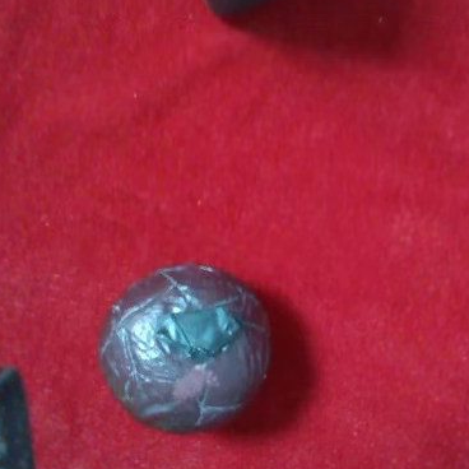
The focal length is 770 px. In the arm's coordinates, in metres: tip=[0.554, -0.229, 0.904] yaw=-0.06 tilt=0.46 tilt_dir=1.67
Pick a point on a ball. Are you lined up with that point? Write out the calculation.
Ball: pixel (185, 347)
Spot straight below the gripper: (342, 326)
Gap right in the picture: about -0.051 m
Gap up in the picture: about -0.002 m
Picture right, in the arm's axes = (cos(yaw), sin(yaw)) = (cos(-0.06), sin(-0.06)) = (0.998, -0.060)
Picture up, in the arm's axes = (-sin(yaw), cos(yaw)) = (0.060, 0.998)
Move = gap right * picture right + gap up * picture up = -0.051 * (0.998, -0.060) + (-0.002) * (0.060, 0.998) = (-0.051, 0.001) m
Target = tip + move = (0.554, -0.229) + (-0.051, 0.001) = (0.503, -0.228) m
Length of the move = sqrt((-0.051)^2 + 0.001^2) = 0.051 m
Lined up (within 0.02 m)? 0.051 >= 0.02, so no
